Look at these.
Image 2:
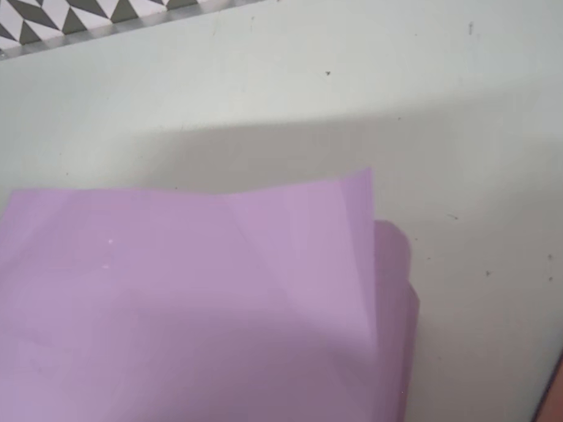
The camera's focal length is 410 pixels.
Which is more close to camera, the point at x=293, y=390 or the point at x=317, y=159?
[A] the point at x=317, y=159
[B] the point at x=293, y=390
B
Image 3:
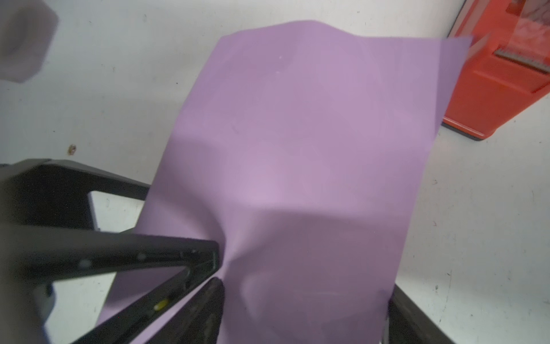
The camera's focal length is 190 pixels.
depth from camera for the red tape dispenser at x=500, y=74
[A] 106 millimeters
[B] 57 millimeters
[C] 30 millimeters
A
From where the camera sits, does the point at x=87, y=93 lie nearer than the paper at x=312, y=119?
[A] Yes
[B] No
B
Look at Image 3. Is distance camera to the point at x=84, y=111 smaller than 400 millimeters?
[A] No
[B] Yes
B
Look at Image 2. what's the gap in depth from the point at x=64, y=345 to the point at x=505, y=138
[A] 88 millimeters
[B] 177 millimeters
A
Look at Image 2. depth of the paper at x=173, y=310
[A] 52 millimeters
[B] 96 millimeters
B
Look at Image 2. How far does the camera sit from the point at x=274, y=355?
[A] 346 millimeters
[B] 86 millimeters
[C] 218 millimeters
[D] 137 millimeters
B
